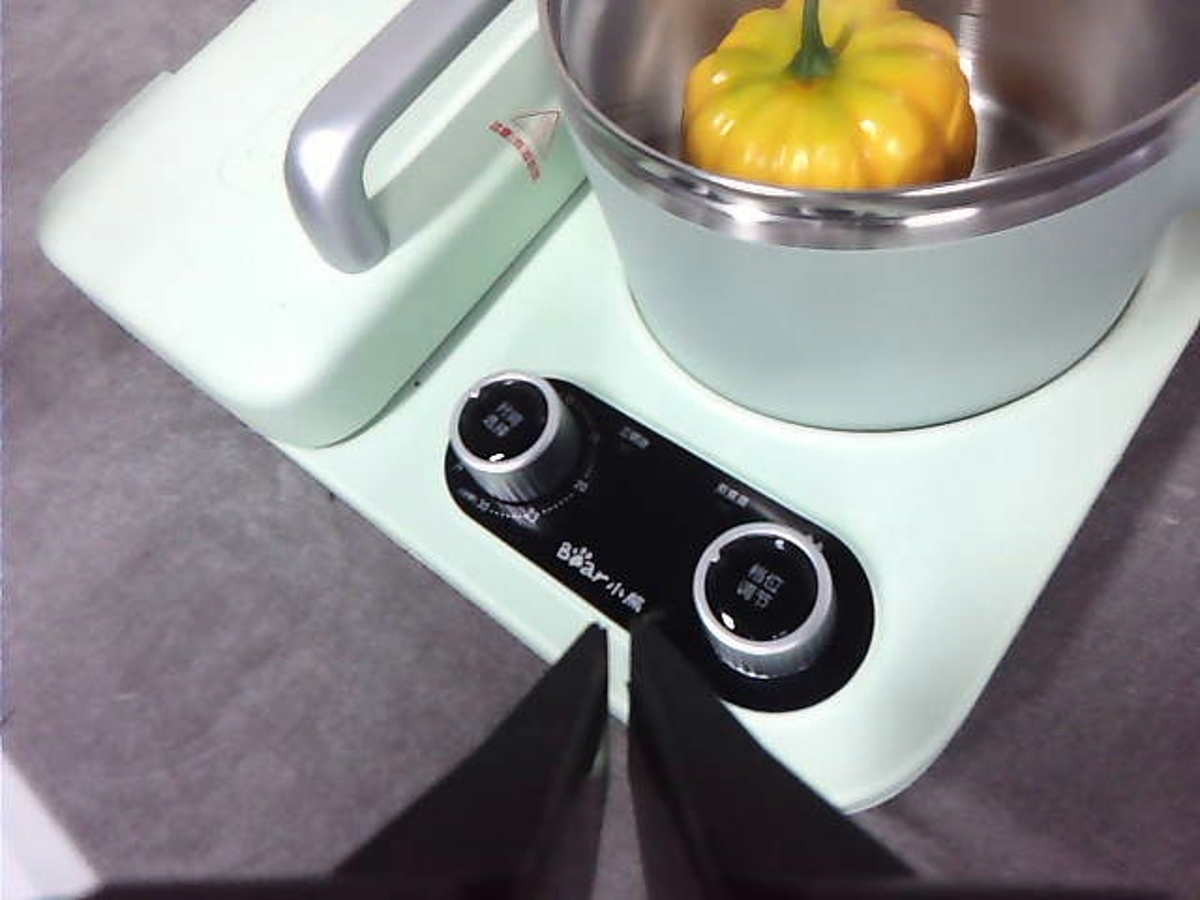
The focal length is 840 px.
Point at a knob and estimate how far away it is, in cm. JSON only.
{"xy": [760, 582], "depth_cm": 20.0}
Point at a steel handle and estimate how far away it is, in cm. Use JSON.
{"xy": [347, 117], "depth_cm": 23.2}
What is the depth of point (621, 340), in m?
0.265
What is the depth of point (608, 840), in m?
0.251
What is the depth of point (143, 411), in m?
0.374
